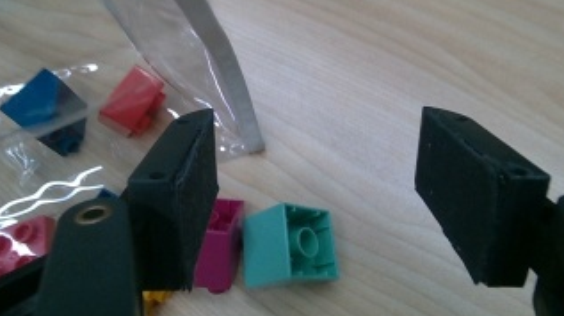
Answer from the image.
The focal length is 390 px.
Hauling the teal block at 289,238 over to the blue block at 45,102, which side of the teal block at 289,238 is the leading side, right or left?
Left.
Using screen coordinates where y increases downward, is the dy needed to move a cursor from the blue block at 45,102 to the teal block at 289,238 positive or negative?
Positive.
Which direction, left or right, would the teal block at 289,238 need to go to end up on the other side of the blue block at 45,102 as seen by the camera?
Left.
